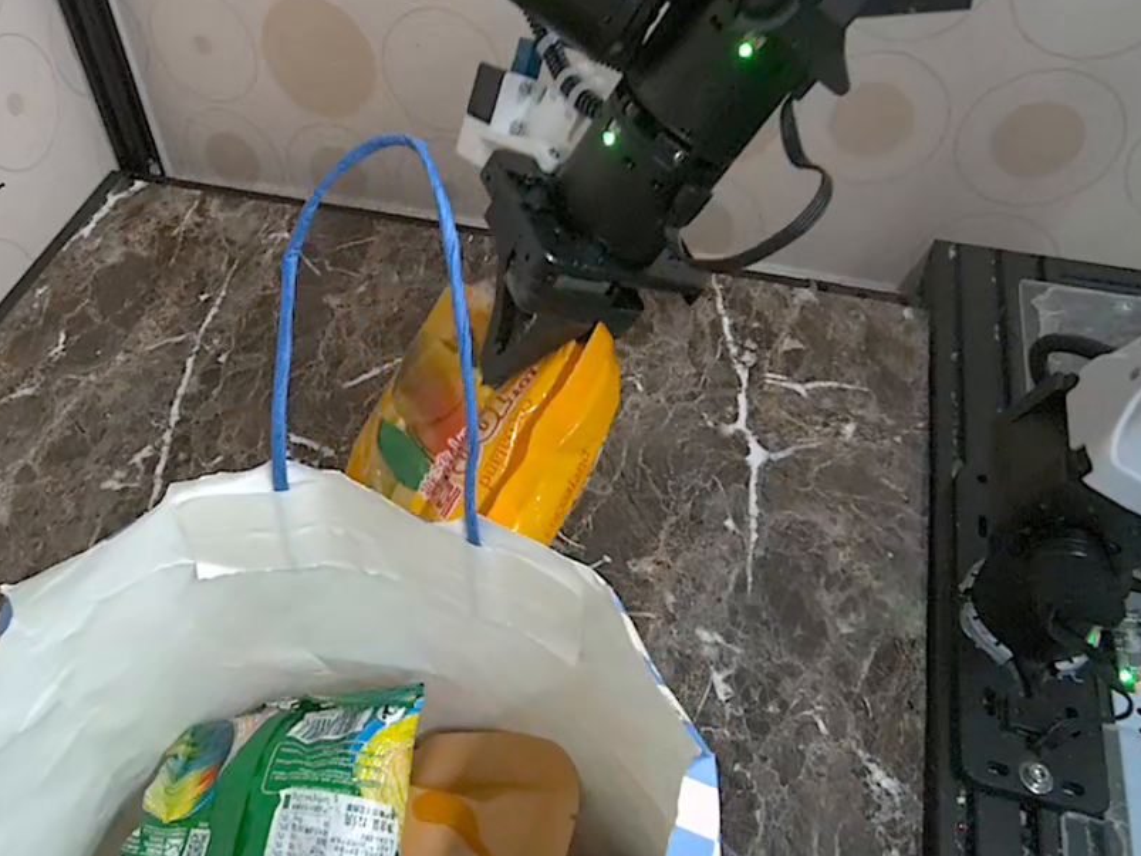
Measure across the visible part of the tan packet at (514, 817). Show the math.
Real size ≈ 6.7 cm
Edge pixels: (406, 807), (579, 824)
Size in pixels = sqrt((579 - 406)^2 + (824 - 807)^2) = 174 px
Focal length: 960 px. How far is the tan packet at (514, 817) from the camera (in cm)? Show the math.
Distance from the camera = focal length * real size / size in pixels = 960 * 6.7 / 174 = 37.0 cm
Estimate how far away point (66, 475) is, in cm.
67.1
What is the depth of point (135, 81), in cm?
89.5
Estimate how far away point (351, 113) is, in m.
0.85
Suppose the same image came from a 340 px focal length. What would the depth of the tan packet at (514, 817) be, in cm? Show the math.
Distance from the camera = focal length * real size / size in pixels = 340 * 6.7 / 174 = 13.1 cm
